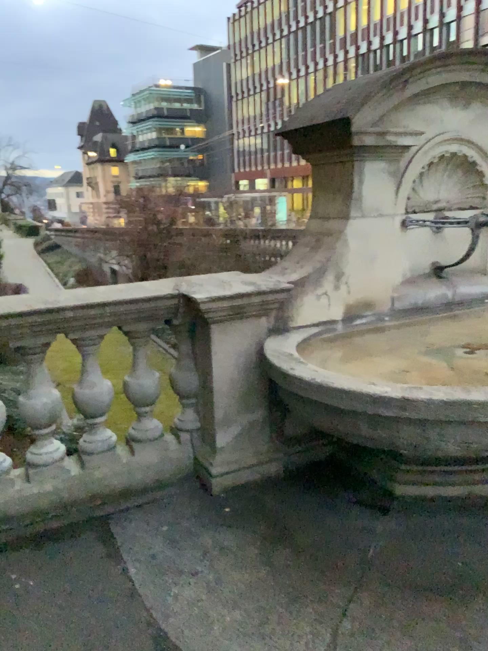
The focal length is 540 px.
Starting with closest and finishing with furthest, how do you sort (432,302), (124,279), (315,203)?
(124,279) < (315,203) < (432,302)

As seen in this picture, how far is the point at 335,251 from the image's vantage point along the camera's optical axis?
2.95 metres

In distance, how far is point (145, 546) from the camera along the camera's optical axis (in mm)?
2393

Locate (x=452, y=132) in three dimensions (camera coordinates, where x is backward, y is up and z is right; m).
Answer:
(-3.14, 1.08, 1.21)

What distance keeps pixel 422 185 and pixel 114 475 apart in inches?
93.3

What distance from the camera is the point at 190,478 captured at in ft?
9.55

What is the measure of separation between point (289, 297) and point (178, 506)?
3.90 ft

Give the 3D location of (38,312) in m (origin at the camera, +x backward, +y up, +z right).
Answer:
(-2.39, 0.02, -0.91)

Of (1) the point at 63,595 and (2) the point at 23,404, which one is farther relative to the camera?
(2) the point at 23,404

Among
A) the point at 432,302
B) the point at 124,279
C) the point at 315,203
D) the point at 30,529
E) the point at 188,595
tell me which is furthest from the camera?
the point at 432,302

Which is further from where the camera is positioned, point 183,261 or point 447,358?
point 447,358

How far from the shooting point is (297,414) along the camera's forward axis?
2396 mm

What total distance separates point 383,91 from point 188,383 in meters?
1.83

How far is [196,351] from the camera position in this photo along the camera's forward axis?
2.83 metres

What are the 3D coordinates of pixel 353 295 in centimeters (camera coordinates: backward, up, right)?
(-303, 13, 62)

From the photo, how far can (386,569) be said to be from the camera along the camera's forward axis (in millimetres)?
2199

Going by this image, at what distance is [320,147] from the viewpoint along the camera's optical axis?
296cm

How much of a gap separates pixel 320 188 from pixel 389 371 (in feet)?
3.64

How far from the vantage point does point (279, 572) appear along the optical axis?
2.21m

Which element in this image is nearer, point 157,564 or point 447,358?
point 157,564

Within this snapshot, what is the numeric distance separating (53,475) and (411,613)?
5.64 feet

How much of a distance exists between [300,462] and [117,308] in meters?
1.30

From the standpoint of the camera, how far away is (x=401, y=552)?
90.6 inches
